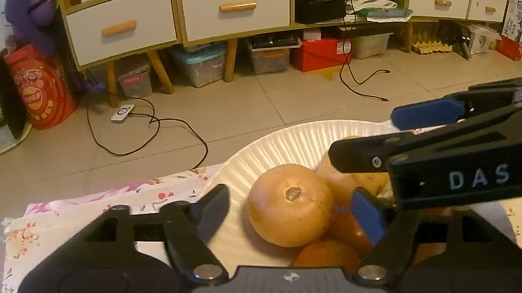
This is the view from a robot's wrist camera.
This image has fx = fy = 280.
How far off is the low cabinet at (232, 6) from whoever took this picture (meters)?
0.831 m

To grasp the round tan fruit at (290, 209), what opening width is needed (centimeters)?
4.9 cm

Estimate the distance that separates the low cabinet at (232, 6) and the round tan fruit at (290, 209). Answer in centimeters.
83.4 cm

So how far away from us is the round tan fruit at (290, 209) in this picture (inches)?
5.8 in

